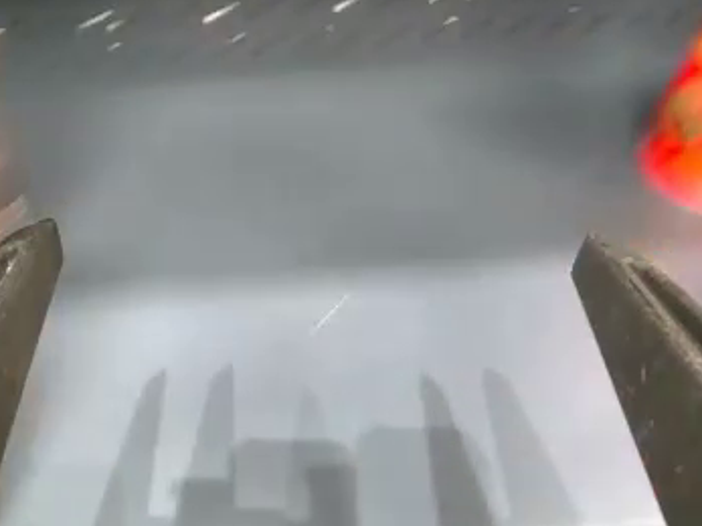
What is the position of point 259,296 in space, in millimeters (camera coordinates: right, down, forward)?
(-40, 15, 289)

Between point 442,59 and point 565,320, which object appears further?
point 442,59

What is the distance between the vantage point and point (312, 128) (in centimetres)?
36.6

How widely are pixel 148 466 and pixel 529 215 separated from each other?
0.695 ft

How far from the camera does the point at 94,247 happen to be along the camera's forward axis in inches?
11.83

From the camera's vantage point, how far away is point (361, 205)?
1.087ft

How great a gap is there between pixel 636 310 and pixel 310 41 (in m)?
0.335

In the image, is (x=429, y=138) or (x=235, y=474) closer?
(x=235, y=474)

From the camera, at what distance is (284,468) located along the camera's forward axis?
240mm

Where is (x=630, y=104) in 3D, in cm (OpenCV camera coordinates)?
(15.4, -8.8, 39.7)

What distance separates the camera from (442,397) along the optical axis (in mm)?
265

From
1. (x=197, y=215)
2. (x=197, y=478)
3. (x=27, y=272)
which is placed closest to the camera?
(x=27, y=272)

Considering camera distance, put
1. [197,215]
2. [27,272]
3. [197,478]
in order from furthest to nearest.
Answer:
1. [197,215]
2. [197,478]
3. [27,272]

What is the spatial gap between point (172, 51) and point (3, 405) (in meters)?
0.339

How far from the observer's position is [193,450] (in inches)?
9.49

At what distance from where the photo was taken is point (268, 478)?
0.237 meters

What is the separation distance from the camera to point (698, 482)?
9.6 centimetres

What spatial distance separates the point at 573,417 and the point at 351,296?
0.100m

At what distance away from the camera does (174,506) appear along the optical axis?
0.226 metres

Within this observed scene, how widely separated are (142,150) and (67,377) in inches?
5.45

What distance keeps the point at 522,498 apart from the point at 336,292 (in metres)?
0.111

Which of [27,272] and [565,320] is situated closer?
[27,272]

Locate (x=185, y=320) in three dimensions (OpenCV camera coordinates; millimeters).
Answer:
(-71, 25, 278)
